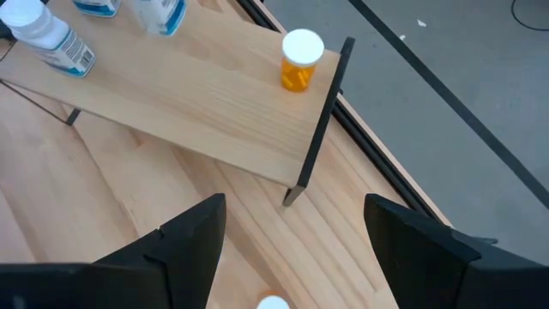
In a right-to-left scan of the image, is the white-capped bottle at x=39, y=29 met after or before the midpoint? -> after
Shifting the gripper to the camera's right: is that moving closer to the white-capped bottle at x=39, y=29? -> no
